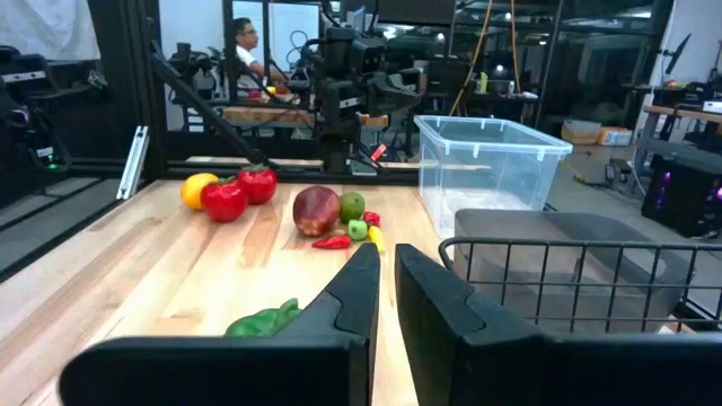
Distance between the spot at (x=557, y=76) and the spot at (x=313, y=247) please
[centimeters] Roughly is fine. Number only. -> 509
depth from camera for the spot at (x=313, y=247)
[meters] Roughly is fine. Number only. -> 0.50
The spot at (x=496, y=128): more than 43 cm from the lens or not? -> Yes.
